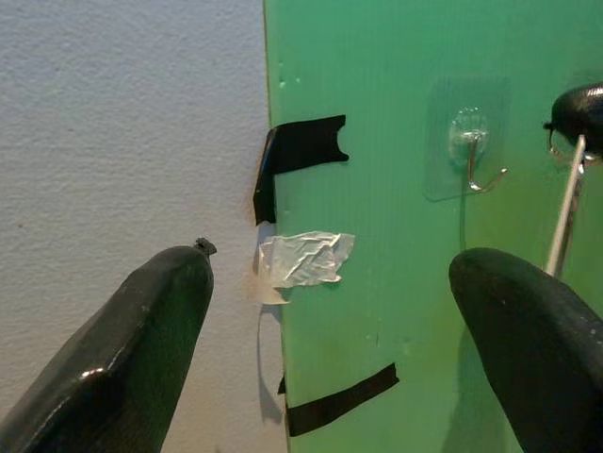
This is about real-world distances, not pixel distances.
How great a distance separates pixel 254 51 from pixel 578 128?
129 millimetres

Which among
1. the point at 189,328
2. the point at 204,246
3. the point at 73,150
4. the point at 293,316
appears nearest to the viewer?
the point at 189,328

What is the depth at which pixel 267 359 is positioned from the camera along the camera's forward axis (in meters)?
0.19

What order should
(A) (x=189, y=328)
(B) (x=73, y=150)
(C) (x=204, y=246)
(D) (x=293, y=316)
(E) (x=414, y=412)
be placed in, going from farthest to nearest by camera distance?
(E) (x=414, y=412), (D) (x=293, y=316), (C) (x=204, y=246), (B) (x=73, y=150), (A) (x=189, y=328)

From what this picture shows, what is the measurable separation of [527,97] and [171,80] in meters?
0.18

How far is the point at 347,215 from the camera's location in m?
0.18

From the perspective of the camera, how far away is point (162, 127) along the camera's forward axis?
0.14 m

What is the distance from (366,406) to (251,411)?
7.1 centimetres

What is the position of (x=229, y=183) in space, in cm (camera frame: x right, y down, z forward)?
(-3.0, -1.7, 15.9)

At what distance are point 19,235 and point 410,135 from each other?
0.16 m

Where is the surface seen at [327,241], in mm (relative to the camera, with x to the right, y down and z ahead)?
(10, 7, 183)

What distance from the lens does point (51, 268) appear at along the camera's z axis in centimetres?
14.3

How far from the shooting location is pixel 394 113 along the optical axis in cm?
17.7

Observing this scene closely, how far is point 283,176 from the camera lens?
165mm

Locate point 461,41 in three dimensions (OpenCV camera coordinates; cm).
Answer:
(7.2, -8.5, 18.0)

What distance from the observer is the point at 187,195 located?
0.15 metres

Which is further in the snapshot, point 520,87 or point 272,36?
point 520,87

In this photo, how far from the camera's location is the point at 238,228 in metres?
0.17

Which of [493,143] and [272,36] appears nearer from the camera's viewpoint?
[272,36]

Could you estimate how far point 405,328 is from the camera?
0.734 feet

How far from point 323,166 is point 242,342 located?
8.8cm

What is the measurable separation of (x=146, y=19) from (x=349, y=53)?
0.08 m

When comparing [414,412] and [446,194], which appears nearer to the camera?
[446,194]
